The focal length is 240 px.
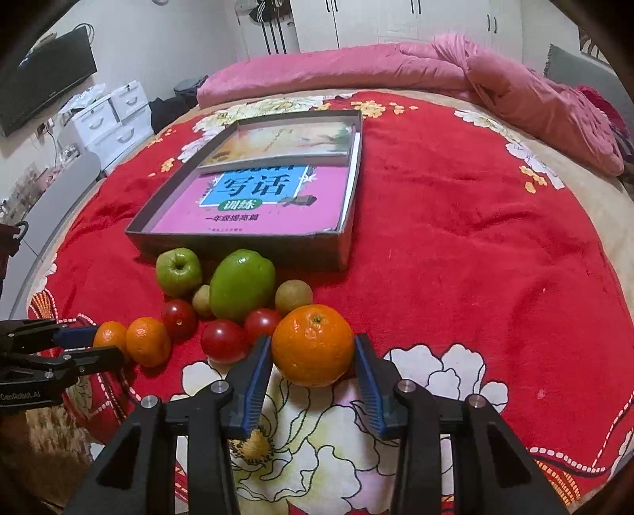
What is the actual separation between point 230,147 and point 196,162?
0.060 meters

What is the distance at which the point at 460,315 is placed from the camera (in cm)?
13.1

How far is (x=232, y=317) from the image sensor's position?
0.154 metres

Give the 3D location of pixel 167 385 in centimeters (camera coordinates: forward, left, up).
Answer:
(13.7, 10.5, -7.7)

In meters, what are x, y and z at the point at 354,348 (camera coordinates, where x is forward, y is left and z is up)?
(0.111, -0.019, -0.034)

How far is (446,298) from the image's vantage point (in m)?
0.141

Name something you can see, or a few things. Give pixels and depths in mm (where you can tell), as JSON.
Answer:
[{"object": "pink duvet", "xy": [436, 67]}, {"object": "wall television", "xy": [43, 75]}, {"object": "shallow grey box", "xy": [237, 241], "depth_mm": 165}]

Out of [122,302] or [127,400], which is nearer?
[127,400]

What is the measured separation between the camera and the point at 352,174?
0.802 ft

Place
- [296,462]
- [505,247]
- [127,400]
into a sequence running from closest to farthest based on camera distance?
[296,462] → [127,400] → [505,247]

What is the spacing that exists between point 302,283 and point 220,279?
5.5cm

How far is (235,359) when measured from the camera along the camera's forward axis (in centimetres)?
14.0

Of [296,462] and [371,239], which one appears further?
[371,239]

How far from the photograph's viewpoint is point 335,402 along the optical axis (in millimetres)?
121

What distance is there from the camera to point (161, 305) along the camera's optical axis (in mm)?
179

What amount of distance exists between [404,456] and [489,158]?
1.125 feet

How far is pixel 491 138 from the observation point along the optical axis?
0.852ft

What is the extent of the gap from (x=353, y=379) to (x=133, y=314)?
0.637 ft
